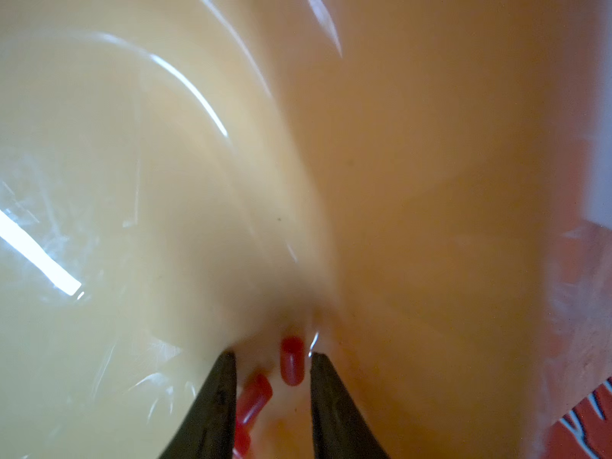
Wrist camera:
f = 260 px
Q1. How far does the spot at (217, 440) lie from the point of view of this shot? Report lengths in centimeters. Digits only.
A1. 6.5

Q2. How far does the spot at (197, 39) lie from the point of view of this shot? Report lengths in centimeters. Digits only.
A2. 5.8

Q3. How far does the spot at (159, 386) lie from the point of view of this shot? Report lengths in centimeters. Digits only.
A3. 8.4

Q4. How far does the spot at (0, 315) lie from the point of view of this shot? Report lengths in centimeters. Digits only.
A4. 6.1

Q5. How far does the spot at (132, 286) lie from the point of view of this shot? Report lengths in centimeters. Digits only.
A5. 7.2

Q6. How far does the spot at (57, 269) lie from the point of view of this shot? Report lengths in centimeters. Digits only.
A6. 6.3

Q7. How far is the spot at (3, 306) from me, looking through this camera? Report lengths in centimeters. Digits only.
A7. 6.0

